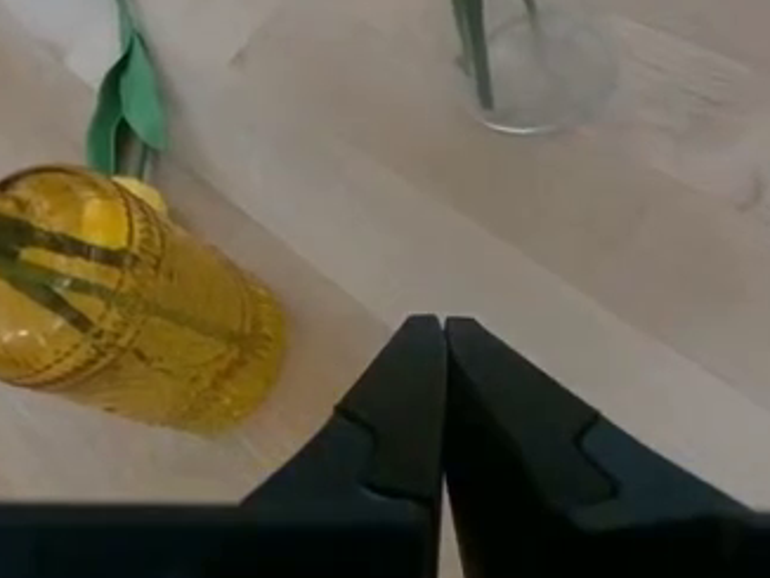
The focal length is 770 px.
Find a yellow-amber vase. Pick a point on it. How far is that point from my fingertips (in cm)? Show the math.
Where the fingertips would meet: at (449, 342), depth ≈ 10.9 cm
Yellow-amber vase: at (100, 310), depth ≈ 20.0 cm
Forward = object depth - fingertip depth = 20.0 - 10.9 = 9.1 cm
Right of the fingertips ≈ -8.3 cm
Down from the fingertips ≈ 0.7 cm
Straight-line distance = √(forward² + right² + down²) = √(9.1² + (-8.3)² + 0.7²) = 12.3 cm
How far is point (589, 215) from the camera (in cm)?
25.1
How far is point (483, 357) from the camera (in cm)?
8.9
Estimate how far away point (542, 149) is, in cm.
26.8
